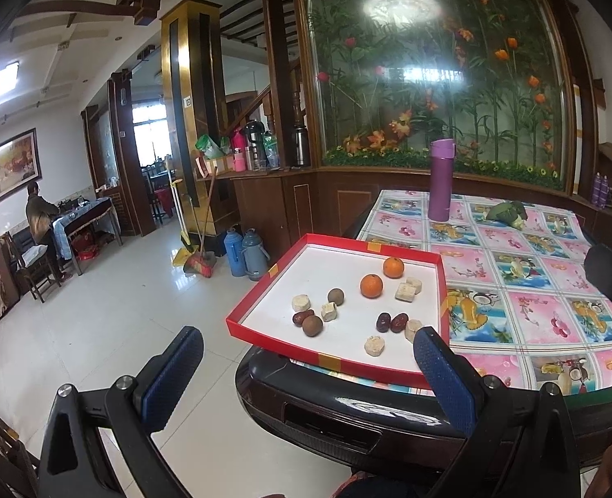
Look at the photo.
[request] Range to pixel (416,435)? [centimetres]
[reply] 17.4 centimetres
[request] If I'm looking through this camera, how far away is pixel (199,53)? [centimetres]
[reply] 158.5 centimetres
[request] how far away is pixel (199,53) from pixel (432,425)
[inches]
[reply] 102.2 inches
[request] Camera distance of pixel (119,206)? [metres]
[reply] 3.068 metres
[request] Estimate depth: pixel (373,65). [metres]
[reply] 1.242 metres
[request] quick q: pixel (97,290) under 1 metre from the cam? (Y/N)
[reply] N
